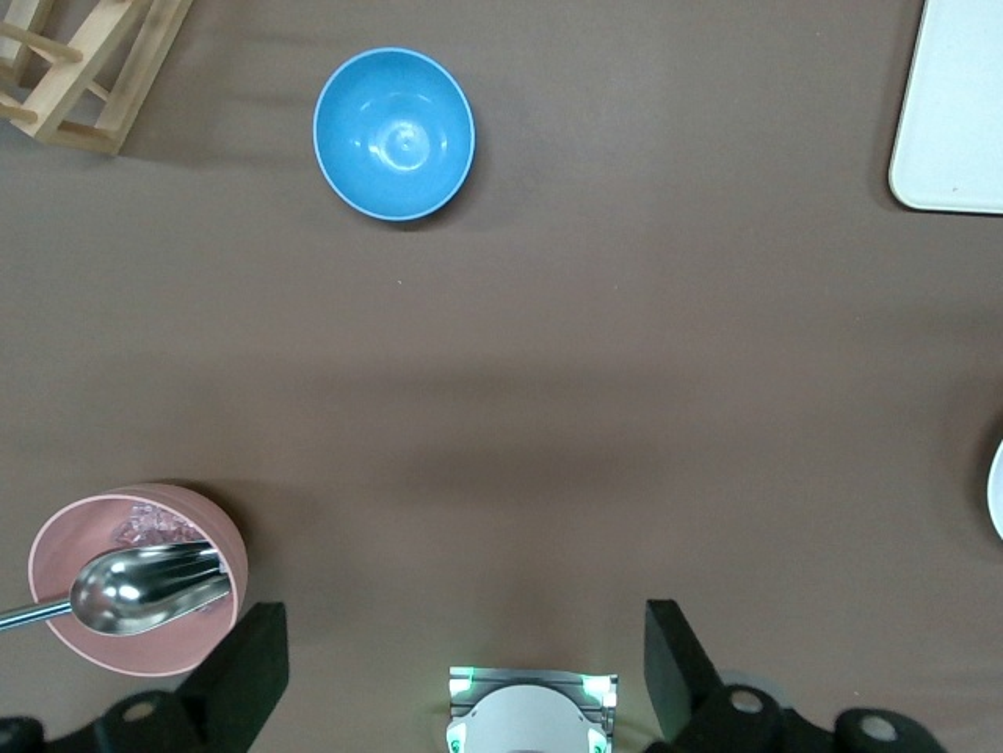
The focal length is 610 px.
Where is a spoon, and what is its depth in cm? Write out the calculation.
Pixel: (127, 592)
Edges: (108, 553), (118, 633)
Apparent size = √((118 - 108)² + (633 - 553)²) = 81 px
Actual size ≈ 8.3 cm
Depth = focal length × actual size / apparent size = 610 × 8.3 / 81 = 62.5 cm
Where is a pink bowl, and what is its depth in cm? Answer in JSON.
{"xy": [74, 534], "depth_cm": 59.4}
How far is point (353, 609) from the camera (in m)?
0.674
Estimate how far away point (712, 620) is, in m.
0.666
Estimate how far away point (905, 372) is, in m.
0.589
